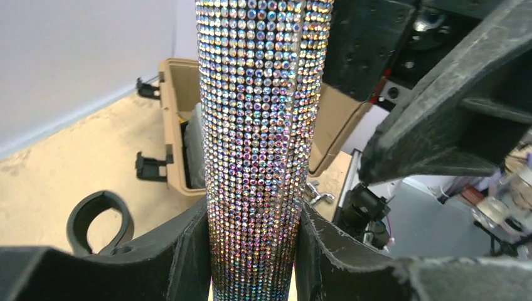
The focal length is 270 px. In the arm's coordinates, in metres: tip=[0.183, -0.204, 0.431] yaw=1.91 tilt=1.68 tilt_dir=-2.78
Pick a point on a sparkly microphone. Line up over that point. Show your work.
Sparkly microphone: at (263, 37)
Going straight down, the gripper lands: below the image
Error right in the image ~ -0.016 m
Error up in the image ~ -0.029 m (measured parallel to the ground, though from here the point appears above the landing spot)
Image right, in the arm's axes = (cos(yaw), sin(yaw)) = (cos(1.91), sin(1.91)) = (-0.333, 0.943)
Image up, in the arm's axes = (-sin(yaw), cos(yaw)) = (-0.943, -0.333)
Move = error right * image right + error up * image up = -0.016 * (-0.333, 0.943) + (-0.029) * (-0.943, -0.333) = (0.033, -0.005) m
Target = tip + move = (0.183, -0.204) + (0.033, -0.005) = (0.216, -0.209) m
Length of the move = sqrt(0.033**2 + (-0.005)**2) = 0.033 m
Lined up before the move (within 0.02 m)? 0.033 >= 0.02, so no
